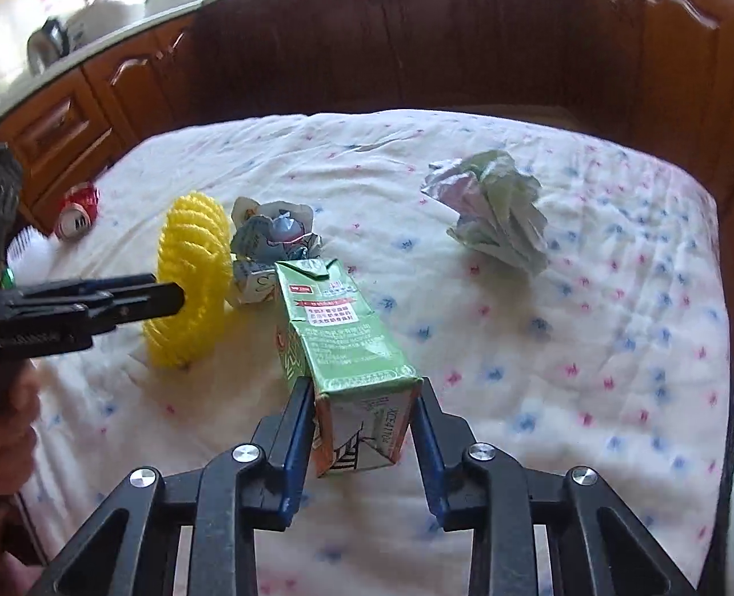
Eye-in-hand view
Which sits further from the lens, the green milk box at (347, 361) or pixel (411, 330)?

pixel (411, 330)

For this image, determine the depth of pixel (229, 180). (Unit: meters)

0.336 m

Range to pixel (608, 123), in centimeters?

83.6 cm

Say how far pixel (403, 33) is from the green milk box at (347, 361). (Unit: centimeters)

136.2 cm

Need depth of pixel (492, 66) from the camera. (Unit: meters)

1.068 m

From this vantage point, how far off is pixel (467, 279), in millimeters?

196 mm

